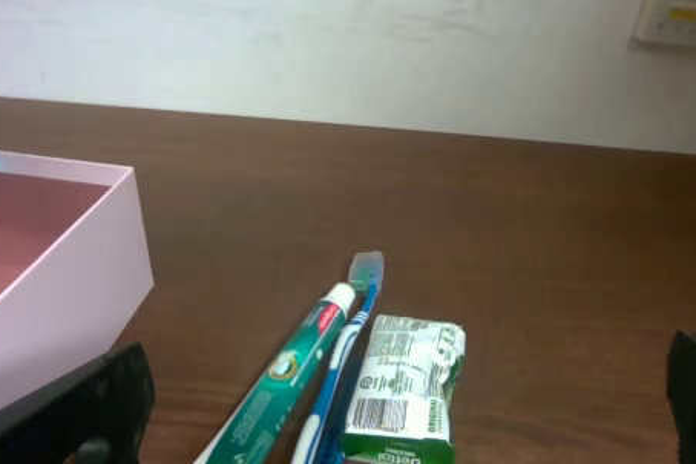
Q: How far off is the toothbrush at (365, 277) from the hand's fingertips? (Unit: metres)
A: 0.262 metres
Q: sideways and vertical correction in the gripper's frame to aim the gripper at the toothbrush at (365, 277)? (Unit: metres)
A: 0.019 metres left, then 0.135 metres down
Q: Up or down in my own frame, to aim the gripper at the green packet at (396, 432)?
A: down
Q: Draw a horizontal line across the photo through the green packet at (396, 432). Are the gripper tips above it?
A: yes
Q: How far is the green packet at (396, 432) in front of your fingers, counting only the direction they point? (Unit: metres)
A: 0.091 metres
